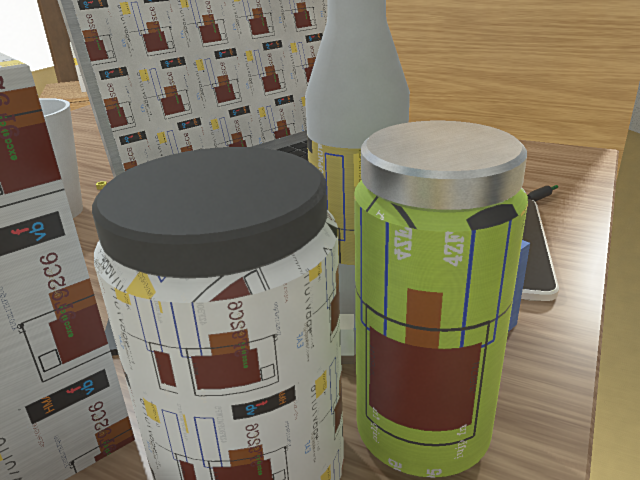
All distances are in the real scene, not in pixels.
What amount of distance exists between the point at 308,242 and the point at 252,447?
77mm

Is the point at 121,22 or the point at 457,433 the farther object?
the point at 121,22

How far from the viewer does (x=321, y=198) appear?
184 millimetres

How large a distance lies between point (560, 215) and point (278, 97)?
320 mm

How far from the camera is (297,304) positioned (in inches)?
7.06

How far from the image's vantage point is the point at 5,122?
7.54 inches

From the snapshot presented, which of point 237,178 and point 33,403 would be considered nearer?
point 237,178

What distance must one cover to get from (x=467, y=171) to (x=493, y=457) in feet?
0.497

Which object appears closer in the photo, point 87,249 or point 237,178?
point 237,178

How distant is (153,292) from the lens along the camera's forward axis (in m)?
0.168

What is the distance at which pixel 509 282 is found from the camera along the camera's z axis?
20.9cm

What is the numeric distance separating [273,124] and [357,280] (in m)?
0.420

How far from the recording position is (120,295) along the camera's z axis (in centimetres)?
17.4

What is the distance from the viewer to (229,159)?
21.4 centimetres

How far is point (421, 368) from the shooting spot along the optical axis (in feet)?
0.713

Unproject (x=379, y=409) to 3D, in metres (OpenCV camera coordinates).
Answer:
(0.026, 0.073, 0.240)

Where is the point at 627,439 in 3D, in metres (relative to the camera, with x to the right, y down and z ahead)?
(0.661, 0.429, 1.195)
